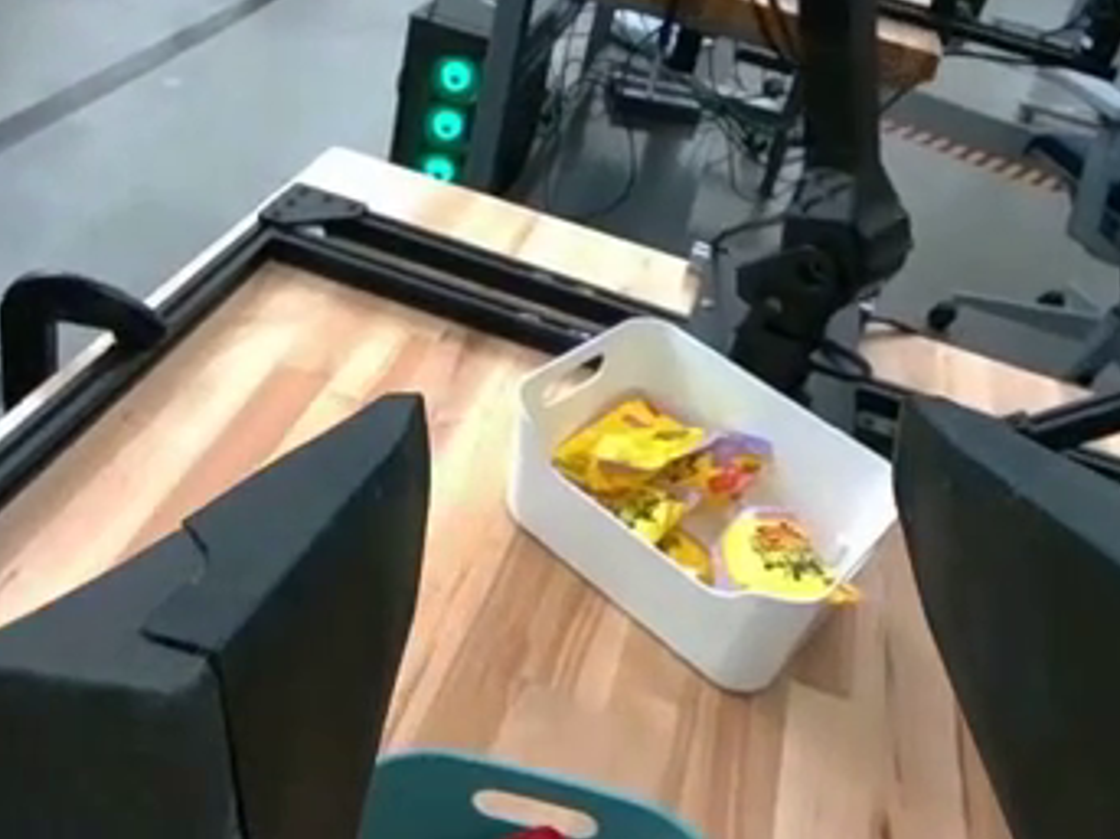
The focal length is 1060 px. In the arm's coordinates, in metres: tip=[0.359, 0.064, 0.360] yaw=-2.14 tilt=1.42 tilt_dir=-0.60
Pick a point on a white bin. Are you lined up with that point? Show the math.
White bin: at (736, 631)
Spot straight below the gripper: below the image
Offset right in the image ≈ 0.128 m
Offset up in the image ≈ 0.275 m
Image right, in the arm's axes = (cos(yaw), sin(yaw)) = (cos(-2.14), sin(-2.14)) = (-0.539, -0.842)
Image up, in the arm's axes = (-sin(yaw), cos(yaw)) = (0.842, -0.539)
Move = offset right × image right + offset up × image up = 0.128 × (-0.539, -0.842) + 0.275 × (0.842, -0.539) = (0.163, -0.256) m
Goal = tip + move = (0.359, 0.064) + (0.163, -0.256) = (0.522, -0.192) m
Length of the move = √(0.163² + (-0.256)²) = 0.303 m
Lined up (within 0.02 m)? 0.303 ≥ 0.02, so no
